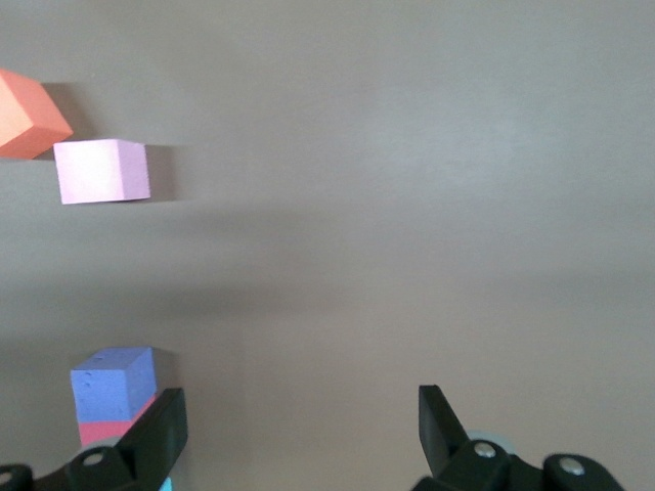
[INFO] more distant: the orange cube at column 29, row 112 or the point at column 184, row 326: The point at column 184, row 326.
[INFO] the end purple block at column 114, row 385 observed depth: 419 mm.
[INFO] the point at column 36, row 194 depth (from camera): 451 mm.
[INFO] viewer distance to the point at column 358, row 141: 435 mm.
[INFO] the point at column 455, row 301 depth value: 462 mm.
[INFO] the point at column 192, row 49 camera depth: 422 mm.
